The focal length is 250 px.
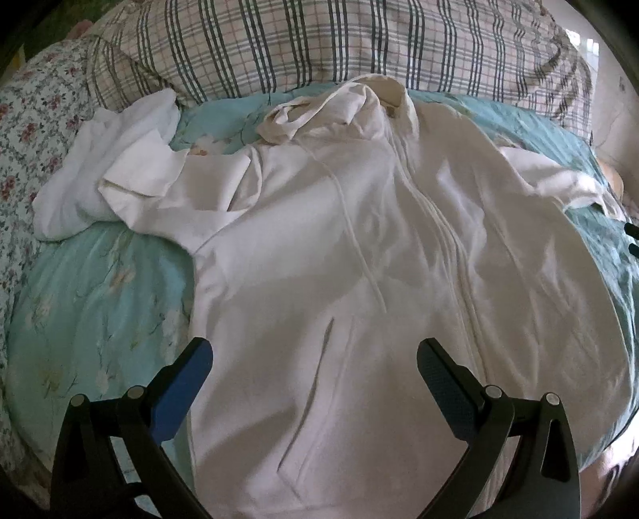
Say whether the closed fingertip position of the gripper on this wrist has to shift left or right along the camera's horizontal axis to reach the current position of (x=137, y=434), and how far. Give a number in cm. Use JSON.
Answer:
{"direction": "left", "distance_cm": 4.9}

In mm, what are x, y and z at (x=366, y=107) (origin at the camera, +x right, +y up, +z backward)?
(80, 246, -315)

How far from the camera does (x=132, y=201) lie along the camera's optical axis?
0.969ft

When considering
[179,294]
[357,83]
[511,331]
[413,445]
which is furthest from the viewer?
[357,83]

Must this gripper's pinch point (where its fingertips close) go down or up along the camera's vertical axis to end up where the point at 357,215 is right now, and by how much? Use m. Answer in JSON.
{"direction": "up", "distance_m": 0.093}

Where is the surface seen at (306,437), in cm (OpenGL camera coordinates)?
(-0.5, -11.8, -14.4)

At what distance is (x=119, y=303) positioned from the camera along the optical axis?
234 mm

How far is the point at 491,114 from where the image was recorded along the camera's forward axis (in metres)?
0.357

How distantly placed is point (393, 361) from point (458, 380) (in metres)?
0.114

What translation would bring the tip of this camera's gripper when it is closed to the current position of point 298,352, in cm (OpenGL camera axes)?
(-1.1, -2.8, -4.6)

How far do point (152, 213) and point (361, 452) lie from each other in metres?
0.349

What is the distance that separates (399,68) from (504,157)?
0.289 m

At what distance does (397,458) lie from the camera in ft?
0.452

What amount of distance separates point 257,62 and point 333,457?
606mm

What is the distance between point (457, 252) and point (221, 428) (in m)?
0.275

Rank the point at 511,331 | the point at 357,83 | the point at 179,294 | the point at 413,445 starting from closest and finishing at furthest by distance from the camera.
the point at 413,445
the point at 511,331
the point at 179,294
the point at 357,83

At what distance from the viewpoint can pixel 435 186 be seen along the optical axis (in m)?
0.286

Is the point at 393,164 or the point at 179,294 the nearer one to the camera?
the point at 179,294

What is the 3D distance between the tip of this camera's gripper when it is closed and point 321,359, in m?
0.057

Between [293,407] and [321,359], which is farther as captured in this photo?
[321,359]

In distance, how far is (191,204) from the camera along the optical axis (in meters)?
0.298

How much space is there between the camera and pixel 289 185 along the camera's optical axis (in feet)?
0.964

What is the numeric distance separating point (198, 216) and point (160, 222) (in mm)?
56

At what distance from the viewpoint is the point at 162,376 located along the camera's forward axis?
7.1 cm

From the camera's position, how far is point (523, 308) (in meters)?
0.186

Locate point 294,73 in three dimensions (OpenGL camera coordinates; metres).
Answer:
(-0.041, 0.400, -0.391)

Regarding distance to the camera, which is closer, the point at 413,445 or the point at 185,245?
the point at 413,445
